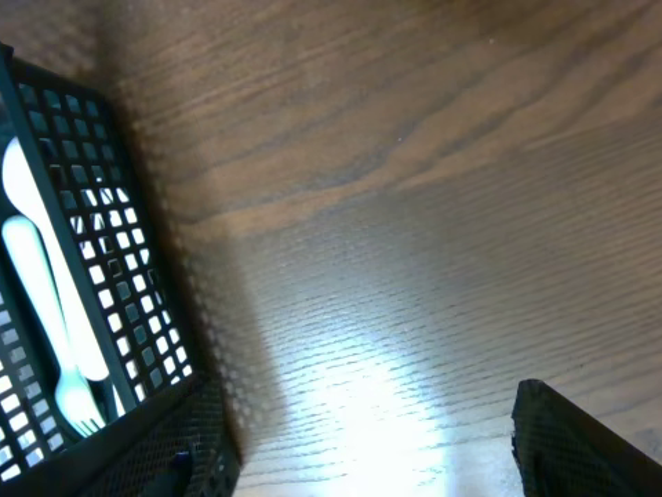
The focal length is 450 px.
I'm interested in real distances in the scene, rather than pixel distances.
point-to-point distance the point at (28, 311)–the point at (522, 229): 0.316 m
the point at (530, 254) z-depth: 0.246 m
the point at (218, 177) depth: 0.271 m
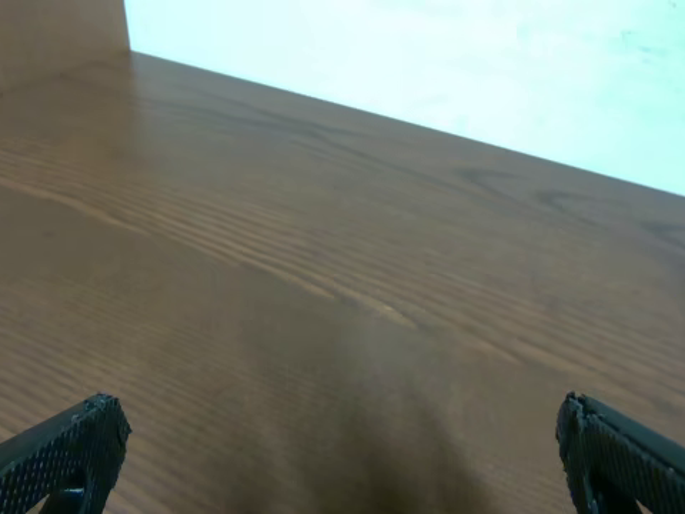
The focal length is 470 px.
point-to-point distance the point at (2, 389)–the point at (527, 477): 0.294 m
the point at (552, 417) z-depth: 0.286 m
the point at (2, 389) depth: 0.252 m
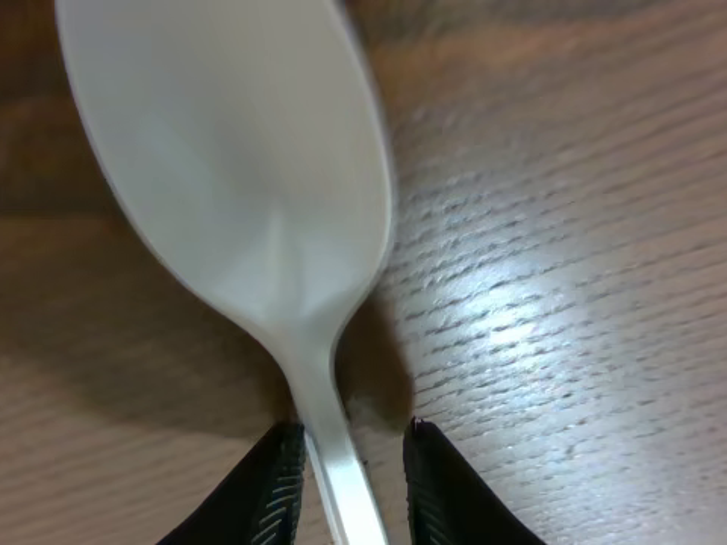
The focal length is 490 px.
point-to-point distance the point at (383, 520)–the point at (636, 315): 0.070 m
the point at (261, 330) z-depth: 0.080 m
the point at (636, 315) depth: 0.094 m
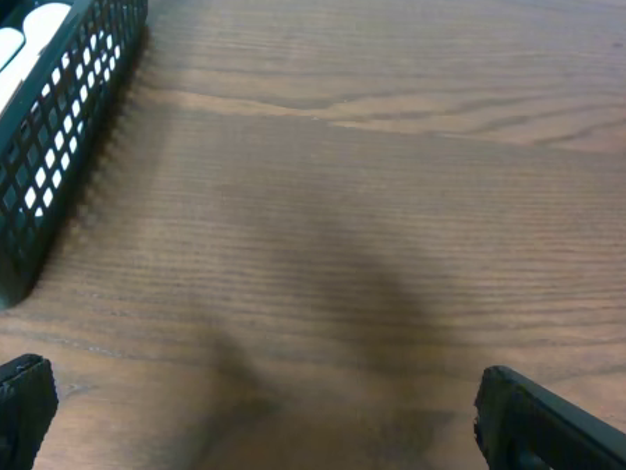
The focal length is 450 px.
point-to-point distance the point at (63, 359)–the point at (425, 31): 0.368 m
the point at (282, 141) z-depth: 0.290 m
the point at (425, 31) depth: 0.393 m
